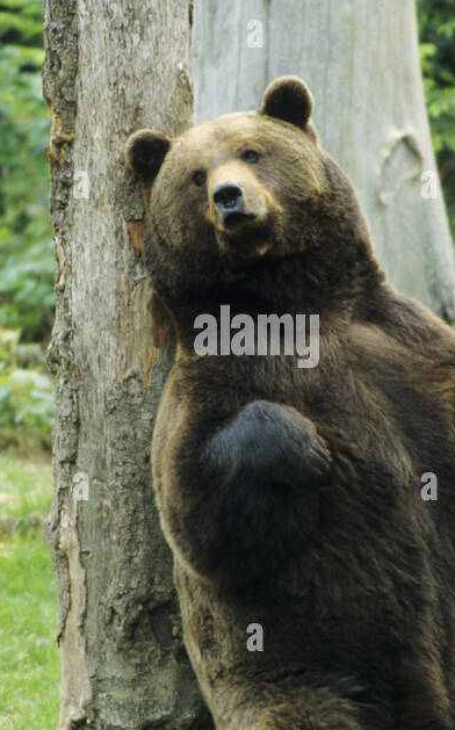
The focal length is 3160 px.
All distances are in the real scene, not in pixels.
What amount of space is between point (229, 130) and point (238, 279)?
18.7 inches

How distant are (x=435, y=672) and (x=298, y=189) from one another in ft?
5.10

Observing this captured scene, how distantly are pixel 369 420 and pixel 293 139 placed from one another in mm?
963

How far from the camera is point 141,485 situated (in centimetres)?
1007

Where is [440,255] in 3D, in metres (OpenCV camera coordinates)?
(1.13, -0.58, 16.79)

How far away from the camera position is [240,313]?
9.74m

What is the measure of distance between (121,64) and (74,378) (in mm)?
1016

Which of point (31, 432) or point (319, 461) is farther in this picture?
point (31, 432)

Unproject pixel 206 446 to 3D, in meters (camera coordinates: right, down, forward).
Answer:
(-0.06, 0.24, 9.16)

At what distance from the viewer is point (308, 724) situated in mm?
9240

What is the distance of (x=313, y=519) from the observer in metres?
9.41

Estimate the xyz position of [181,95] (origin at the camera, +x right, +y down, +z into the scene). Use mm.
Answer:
(-150, -880, 10322)

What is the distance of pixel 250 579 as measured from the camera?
928cm

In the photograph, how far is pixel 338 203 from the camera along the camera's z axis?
10010mm

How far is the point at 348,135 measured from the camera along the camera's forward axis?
15872 millimetres

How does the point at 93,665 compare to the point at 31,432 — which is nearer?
the point at 93,665

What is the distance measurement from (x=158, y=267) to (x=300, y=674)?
133cm

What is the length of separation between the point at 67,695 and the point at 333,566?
1251 millimetres

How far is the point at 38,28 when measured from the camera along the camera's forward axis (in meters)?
28.0

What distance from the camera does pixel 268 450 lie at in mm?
8951

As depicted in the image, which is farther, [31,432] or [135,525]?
[31,432]
